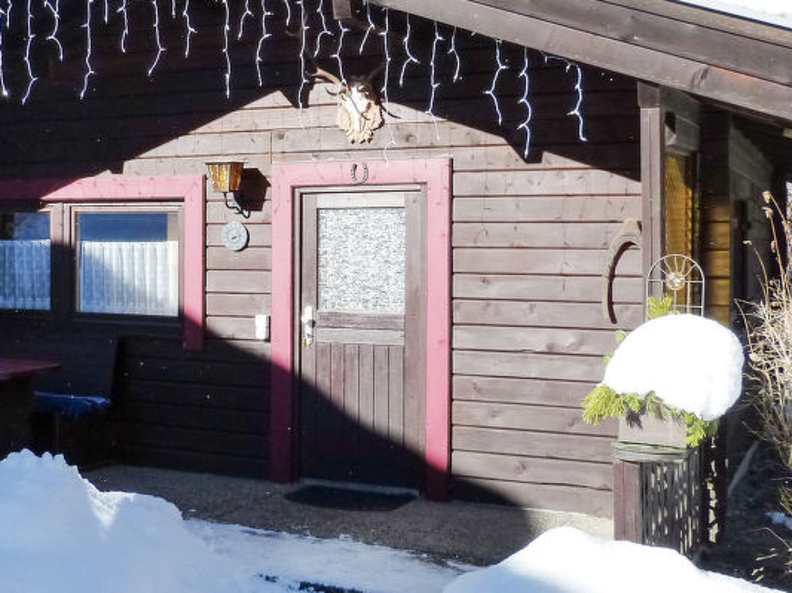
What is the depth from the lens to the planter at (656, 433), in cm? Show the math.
Edges: (616, 429), (685, 437)
Real span parallel to the image plane ≈ 25.1 cm
Span in pixels = √((685 − 616)² + (437 − 429)²) = 69 px
Focal length ≈ 1010 px
Distance = focal length × real span ÷ span in pixels = 1010 × 25.1 ÷ 69 = 367.4 cm
